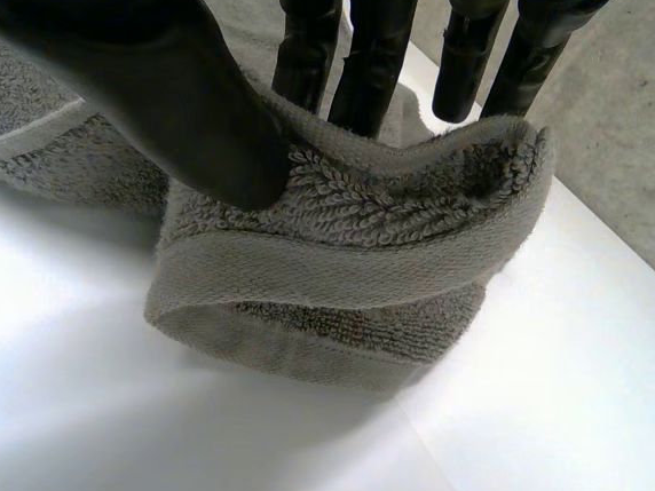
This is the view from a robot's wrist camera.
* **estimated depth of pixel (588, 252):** 500 mm.
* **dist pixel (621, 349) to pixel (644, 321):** 95 mm.
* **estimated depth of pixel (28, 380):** 152 mm.
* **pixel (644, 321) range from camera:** 448 mm.
